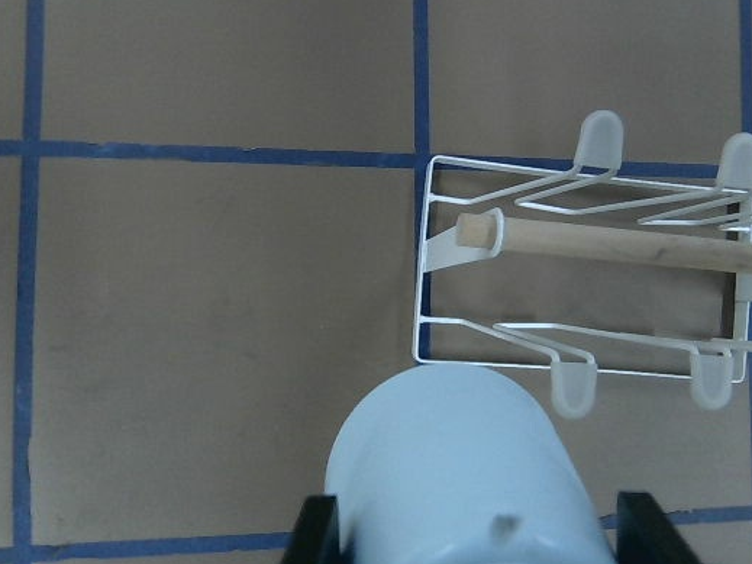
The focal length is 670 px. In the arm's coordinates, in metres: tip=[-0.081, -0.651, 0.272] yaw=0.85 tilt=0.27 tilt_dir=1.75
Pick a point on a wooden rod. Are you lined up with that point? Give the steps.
Wooden rod: pixel (525, 235)
Spot straight below the gripper: (475, 525)
Offset right in the picture ≈ 0.046 m
Offset up in the picture ≈ 0.086 m
Picture right, in the arm's axes = (cos(yaw), sin(yaw)) = (cos(0.85), sin(0.85)) = (0.660, 0.751)
Picture up, in the arm's axes = (-sin(yaw), cos(yaw)) = (-0.751, 0.660)
Move = offset right × picture right + offset up × picture up = 0.046 × (0.660, 0.751) + 0.086 × (-0.751, 0.660) = (-0.034, 0.091) m
Goal = tip + move = (-0.081, -0.651) + (-0.034, 0.091) = (-0.115, -0.560) m
Distance to move = √((-0.034)² + 0.091²) = 0.097 m
Lined up (within 0.02 m)? 0.097 ≥ 0.02, so no
